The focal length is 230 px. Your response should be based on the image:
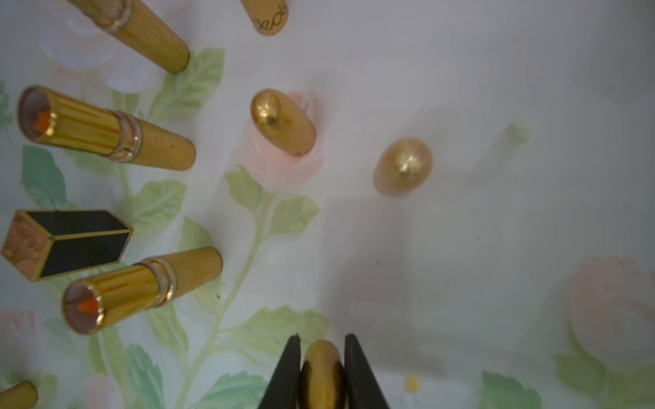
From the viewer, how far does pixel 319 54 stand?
112mm

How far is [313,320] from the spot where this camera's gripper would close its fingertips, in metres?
0.023

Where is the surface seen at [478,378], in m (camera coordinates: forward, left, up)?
(0.105, -0.072, -0.070)

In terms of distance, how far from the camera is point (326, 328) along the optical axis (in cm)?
11.6

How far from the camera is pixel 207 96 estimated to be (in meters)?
0.123

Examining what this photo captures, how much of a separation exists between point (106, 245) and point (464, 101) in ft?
0.636

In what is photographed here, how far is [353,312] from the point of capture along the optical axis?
0.114 m

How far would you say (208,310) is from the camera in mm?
128

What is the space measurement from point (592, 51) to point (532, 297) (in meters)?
0.097

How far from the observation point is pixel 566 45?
9.4 cm

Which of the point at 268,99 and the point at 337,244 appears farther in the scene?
the point at 337,244

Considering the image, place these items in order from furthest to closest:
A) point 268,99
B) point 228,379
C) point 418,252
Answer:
point 228,379 → point 418,252 → point 268,99

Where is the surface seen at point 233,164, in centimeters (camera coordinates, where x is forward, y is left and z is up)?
(12.2, 4.7, 2.5)

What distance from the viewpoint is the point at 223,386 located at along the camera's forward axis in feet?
0.421

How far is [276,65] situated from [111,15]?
6.7 cm

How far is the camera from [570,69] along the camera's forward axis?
94 millimetres

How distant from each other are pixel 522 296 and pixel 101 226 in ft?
0.693

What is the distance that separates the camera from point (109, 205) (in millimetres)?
138

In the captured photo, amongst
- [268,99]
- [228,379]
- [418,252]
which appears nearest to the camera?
[268,99]

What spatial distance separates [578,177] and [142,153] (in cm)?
18.6

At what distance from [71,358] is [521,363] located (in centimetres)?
25.7

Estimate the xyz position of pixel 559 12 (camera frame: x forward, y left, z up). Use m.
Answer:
(0.094, -0.098, 0.077)

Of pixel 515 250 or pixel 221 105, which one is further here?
pixel 221 105

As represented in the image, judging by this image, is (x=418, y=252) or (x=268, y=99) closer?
(x=268, y=99)

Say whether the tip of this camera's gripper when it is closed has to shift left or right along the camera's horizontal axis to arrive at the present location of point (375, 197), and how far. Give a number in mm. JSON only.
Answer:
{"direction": "right", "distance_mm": 25}

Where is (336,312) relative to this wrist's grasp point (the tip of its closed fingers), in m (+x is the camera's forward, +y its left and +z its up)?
(0.020, -0.007, 0.004)

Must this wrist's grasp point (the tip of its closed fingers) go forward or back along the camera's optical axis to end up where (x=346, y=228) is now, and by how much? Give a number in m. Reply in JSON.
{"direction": "forward", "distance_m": 0.018}
